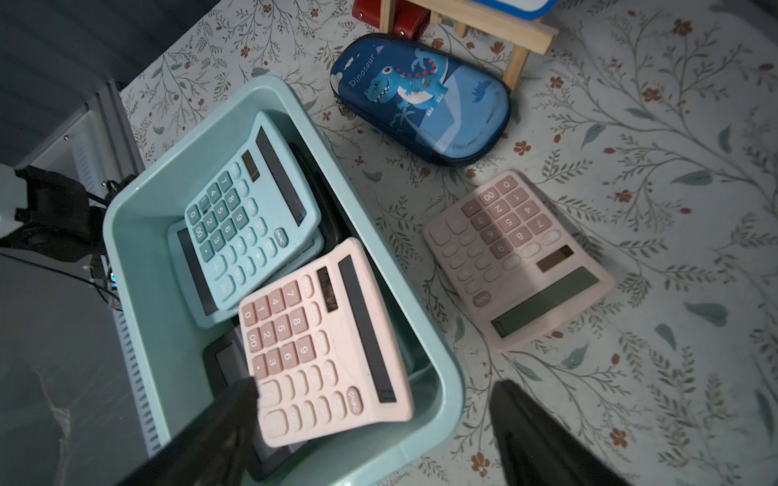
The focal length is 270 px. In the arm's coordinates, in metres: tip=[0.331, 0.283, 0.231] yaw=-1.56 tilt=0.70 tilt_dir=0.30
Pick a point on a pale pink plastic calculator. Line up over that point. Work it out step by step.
Pale pink plastic calculator: at (525, 277)
Spot straight below the gripper: (424, 327)
Gap right in the image ≈ 0.103 m
Gap up in the image ≈ 0.050 m
Image right, in the arm's axes = (cos(yaw), sin(yaw)) = (cos(-1.56), sin(-1.56)) = (0.011, -1.000)
Image up, in the arm's axes = (-sin(yaw), cos(yaw)) = (1.000, 0.011)
Move = gap right · image right + gap up · image up = 0.103 · (0.011, -1.000) + 0.050 · (1.000, 0.011) = (0.051, -0.102) m
New position = tip + move = (0.331, 0.283) + (0.051, -0.102) = (0.382, 0.181) m
Distance to move = √(0.051² + (-0.102)²) = 0.114 m
Already lined up (within 0.02 m)? 0.114 ≥ 0.02, so no
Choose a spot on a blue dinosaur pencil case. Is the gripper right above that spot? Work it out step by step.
Blue dinosaur pencil case: at (428, 98)
Spot straight below the gripper: (424, 327)
Gap right in the image ≈ 0.014 m
Gap up in the image ≈ 0.237 m
Image right, in the arm's axes = (cos(yaw), sin(yaw)) = (cos(-1.56), sin(-1.56)) = (0.011, -1.000)
Image up, in the arm's axes = (-sin(yaw), cos(yaw)) = (1.000, 0.011)
Move = gap right · image right + gap up · image up = 0.014 · (0.011, -1.000) + 0.237 · (1.000, 0.011) = (0.237, -0.011) m
New position = tip + move = (0.331, 0.283) + (0.237, -0.011) = (0.568, 0.272) m
Distance to move = √(0.237² + (-0.011)²) = 0.237 m
Lined up (within 0.02 m)? 0.237 ≥ 0.02, so no
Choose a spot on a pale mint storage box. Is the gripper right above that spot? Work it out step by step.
Pale mint storage box: at (360, 454)
Spot straight below the gripper: (424, 327)
Gap right in the image ≈ -0.034 m
Gap up in the image ≈ -0.065 m
Image right, in the arm's axes = (cos(yaw), sin(yaw)) = (cos(-1.56), sin(-1.56)) = (0.011, -1.000)
Image up, in the arm's axes = (-sin(yaw), cos(yaw)) = (1.000, 0.011)
Move = gap right · image right + gap up · image up = -0.034 · (0.011, -1.000) + (-0.065) · (1.000, 0.011) = (-0.065, 0.033) m
New position = tip + move = (0.331, 0.283) + (-0.065, 0.033) = (0.266, 0.316) m
Distance to move = √((-0.065)² + 0.033²) = 0.073 m
Lined up (within 0.02 m)? 0.073 ≥ 0.02, so no
